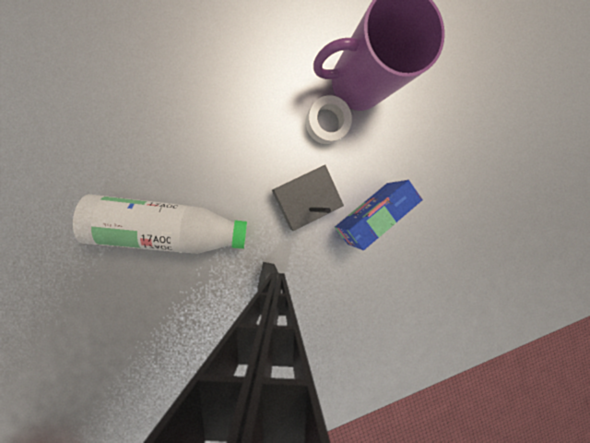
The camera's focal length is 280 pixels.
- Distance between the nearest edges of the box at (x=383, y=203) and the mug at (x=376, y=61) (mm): 91
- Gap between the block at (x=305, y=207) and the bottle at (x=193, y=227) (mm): 41
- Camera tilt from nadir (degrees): 10
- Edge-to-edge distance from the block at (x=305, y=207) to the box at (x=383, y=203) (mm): 17
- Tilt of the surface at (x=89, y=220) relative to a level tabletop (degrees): 4
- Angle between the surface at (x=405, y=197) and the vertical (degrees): 90
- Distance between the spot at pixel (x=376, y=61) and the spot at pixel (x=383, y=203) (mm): 135
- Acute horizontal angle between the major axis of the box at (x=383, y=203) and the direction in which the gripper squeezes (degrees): 40
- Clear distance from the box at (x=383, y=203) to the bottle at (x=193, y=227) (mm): 106
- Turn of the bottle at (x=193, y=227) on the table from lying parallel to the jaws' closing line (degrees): 5
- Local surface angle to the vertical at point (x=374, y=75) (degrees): 1
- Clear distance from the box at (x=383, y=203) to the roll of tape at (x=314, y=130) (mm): 79
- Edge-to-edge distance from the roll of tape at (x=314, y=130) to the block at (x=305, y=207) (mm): 28
